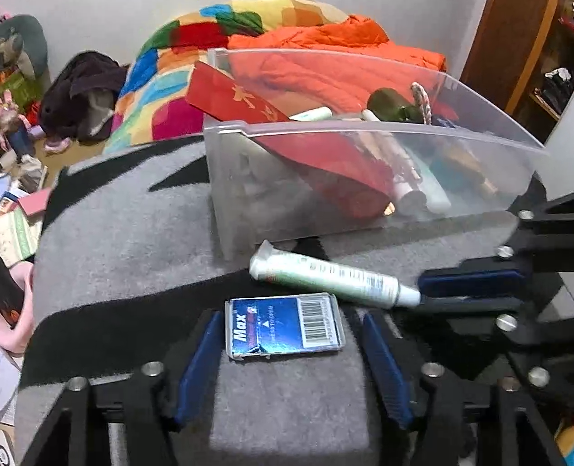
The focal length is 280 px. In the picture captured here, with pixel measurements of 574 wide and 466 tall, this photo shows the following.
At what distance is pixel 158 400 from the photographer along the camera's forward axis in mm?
63

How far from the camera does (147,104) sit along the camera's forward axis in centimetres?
46.9

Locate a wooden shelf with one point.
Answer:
(543, 42)

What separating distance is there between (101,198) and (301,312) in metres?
0.164

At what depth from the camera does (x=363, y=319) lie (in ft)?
0.380

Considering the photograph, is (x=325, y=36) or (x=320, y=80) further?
(x=325, y=36)

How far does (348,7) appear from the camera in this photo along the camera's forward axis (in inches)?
52.51

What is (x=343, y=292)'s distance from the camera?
5.12 inches

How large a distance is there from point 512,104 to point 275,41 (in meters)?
1.304

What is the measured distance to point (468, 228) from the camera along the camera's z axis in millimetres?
178

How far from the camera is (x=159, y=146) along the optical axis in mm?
224

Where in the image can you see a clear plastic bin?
(385, 178)

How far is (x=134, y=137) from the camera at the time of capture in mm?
373

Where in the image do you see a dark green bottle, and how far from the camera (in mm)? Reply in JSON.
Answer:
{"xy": [394, 103], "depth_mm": 228}

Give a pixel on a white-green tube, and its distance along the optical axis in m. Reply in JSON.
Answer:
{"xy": [330, 279], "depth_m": 0.131}

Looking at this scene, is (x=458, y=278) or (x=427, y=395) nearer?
(x=427, y=395)

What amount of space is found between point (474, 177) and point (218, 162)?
0.156 meters

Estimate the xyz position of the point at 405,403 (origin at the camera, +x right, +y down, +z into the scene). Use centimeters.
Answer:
(3.3, 4.8, 6.3)

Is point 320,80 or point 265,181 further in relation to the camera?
point 320,80

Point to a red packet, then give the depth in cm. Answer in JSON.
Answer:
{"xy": [249, 96], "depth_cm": 12.8}

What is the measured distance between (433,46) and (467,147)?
2.372 metres

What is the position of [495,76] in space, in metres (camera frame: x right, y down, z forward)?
(1.608, -1.247, 1.455)
